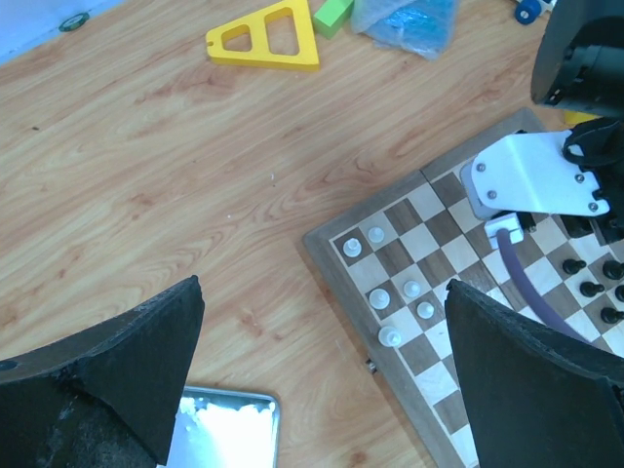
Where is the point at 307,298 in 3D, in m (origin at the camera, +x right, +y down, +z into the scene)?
(-0.004, 0.068, 0.441)

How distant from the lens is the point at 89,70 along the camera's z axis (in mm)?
508

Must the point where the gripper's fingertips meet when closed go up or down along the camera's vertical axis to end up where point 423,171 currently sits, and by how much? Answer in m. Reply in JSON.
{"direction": "up", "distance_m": 0.085}

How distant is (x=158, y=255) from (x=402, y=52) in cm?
36.4

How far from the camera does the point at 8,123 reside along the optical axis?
0.50 m

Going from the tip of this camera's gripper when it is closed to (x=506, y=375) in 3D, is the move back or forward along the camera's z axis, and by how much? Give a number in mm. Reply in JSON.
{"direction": "back", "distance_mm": 52}

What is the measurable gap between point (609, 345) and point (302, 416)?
30.8 cm

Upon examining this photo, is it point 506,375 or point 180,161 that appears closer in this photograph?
point 506,375

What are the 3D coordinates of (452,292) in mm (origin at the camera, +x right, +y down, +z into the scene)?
(48, 20, 141)

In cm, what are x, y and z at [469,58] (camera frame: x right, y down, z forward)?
(18.7, -20.9, 49.2)

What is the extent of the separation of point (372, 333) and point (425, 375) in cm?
6.3

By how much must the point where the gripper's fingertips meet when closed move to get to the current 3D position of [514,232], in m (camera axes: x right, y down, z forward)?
(0.120, -0.020, 0.105)

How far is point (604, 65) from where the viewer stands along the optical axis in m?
0.17

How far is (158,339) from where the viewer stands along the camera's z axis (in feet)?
0.36

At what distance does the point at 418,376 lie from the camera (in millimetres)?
396

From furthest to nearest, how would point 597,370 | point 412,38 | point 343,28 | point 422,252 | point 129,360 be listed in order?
point 343,28 > point 412,38 > point 422,252 > point 129,360 > point 597,370

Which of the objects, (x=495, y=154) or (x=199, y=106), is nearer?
(x=495, y=154)

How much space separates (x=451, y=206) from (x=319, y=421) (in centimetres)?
25.5

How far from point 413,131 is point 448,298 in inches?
14.44

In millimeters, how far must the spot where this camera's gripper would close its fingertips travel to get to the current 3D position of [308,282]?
297

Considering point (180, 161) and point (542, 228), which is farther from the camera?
point (180, 161)

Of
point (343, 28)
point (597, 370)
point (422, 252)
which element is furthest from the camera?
point (343, 28)

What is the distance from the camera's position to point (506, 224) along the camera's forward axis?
0.25m

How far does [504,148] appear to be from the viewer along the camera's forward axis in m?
0.26

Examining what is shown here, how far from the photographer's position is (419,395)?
393 millimetres

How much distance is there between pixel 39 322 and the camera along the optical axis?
17.63 inches

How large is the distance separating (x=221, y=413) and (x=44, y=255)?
0.26 metres
